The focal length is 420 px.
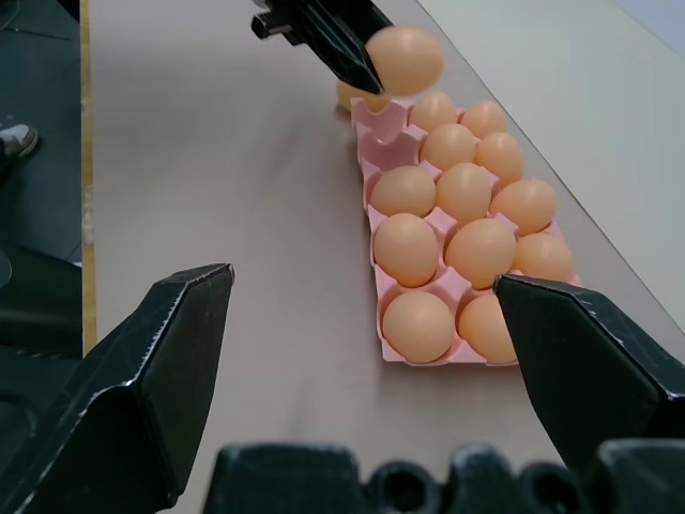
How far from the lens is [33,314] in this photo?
0.43 meters

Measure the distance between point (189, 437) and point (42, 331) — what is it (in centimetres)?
47.3

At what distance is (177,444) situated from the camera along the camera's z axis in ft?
0.21

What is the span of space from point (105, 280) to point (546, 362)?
0.24 meters

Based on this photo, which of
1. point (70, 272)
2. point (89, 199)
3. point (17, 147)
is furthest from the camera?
point (17, 147)

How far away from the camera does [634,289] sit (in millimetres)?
317

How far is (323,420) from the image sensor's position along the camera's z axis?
21.7 cm

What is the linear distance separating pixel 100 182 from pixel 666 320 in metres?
0.42

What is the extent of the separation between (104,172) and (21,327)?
0.24 metres

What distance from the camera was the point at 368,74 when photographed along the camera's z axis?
10.07 inches

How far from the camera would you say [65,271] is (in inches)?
18.42

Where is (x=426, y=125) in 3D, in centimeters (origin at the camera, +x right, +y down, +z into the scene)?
(7.1, -10.4, 33.7)

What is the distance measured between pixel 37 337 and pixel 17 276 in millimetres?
71

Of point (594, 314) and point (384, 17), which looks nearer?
point (594, 314)

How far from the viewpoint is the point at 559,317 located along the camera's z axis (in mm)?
77

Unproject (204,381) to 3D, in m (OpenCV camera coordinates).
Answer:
(-0.025, 0.024, 0.079)

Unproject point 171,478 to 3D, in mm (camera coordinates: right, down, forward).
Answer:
(-26, 34, 65)

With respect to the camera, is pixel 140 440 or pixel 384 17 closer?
pixel 140 440

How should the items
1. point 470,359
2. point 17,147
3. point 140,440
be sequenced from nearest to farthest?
point 140,440 → point 470,359 → point 17,147

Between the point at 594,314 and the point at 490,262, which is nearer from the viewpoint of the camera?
the point at 594,314

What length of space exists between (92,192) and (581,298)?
0.985 ft

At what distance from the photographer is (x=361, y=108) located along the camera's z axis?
34.4 centimetres

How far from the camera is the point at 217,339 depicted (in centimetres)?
9.1
